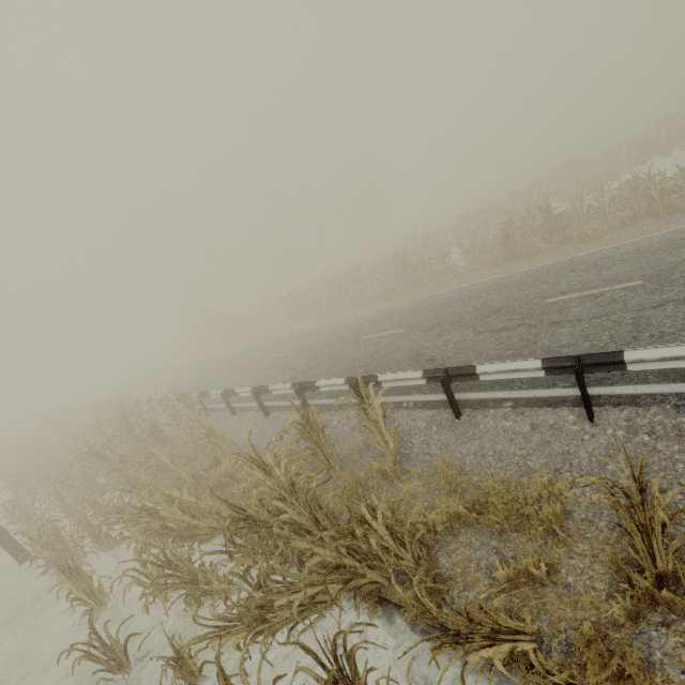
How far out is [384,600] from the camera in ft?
13.4

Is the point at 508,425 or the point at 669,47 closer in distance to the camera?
the point at 508,425

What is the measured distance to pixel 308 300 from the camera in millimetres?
22969

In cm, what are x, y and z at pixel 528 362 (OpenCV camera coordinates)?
(282, 30, 521)

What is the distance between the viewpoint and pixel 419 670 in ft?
11.8

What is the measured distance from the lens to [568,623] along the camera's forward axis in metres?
3.02

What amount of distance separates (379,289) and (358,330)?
5.48 meters

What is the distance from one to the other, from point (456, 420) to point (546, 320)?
129 inches

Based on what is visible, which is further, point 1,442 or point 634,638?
point 1,442

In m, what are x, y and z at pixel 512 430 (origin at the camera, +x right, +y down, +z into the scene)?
(2.64, 1.37, 5.33)

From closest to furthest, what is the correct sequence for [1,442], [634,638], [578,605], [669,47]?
[634,638], [578,605], [1,442], [669,47]

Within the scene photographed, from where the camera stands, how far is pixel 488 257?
1416cm

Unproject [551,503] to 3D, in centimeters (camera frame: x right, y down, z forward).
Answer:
(221, 170, 362)

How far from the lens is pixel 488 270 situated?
1379 centimetres

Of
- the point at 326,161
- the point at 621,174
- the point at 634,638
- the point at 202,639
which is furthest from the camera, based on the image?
the point at 326,161

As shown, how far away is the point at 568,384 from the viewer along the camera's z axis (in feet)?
17.9

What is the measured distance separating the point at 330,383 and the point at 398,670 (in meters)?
5.21

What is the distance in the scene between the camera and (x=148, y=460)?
816cm

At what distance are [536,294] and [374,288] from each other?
1069 centimetres
